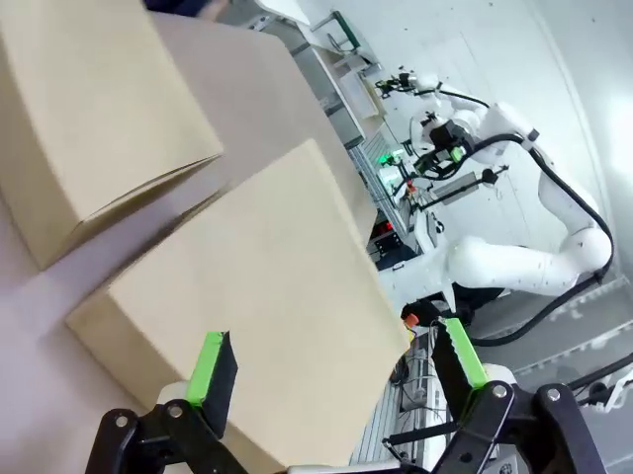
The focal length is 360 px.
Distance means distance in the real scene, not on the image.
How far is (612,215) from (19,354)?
381.7 centimetres

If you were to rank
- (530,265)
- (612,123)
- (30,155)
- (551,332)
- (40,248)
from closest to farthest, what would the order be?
(30,155)
(40,248)
(530,265)
(612,123)
(551,332)

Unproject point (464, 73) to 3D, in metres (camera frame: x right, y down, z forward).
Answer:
(1.228, -1.401, 2.580)

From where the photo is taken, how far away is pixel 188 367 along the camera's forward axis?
201 mm

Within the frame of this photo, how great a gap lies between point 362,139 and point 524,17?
2024mm

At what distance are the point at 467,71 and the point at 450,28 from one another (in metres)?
0.399

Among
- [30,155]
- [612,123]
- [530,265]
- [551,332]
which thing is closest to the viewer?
[30,155]

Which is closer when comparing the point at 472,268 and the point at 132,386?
the point at 132,386

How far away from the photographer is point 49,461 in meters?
0.157

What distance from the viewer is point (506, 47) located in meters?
2.380

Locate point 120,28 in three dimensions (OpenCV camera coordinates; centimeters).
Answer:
(-16.8, -18.4, 23.7)

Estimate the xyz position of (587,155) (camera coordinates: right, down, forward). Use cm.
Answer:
(241.6, -77.2, 247.9)

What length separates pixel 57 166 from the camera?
0.166 metres

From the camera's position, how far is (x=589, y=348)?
99.95 inches

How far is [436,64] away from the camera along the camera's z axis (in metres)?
2.622

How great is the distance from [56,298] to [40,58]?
17.1 cm

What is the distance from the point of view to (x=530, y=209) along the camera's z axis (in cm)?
284.5

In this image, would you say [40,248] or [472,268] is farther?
[472,268]

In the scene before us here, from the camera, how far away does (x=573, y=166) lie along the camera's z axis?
2.558 metres

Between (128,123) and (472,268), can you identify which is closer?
(128,123)

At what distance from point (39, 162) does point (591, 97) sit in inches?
128.87

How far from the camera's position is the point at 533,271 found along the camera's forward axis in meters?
0.723

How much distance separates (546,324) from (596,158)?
67.47 inches
